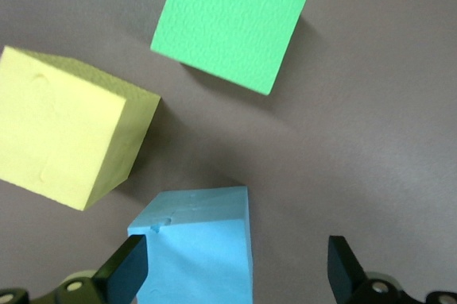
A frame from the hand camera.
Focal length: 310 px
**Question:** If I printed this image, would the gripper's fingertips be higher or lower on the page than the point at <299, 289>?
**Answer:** Higher

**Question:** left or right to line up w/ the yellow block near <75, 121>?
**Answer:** Left

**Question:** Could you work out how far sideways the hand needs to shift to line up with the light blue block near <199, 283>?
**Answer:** Left 2 cm

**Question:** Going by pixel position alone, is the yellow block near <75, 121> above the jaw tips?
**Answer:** Yes

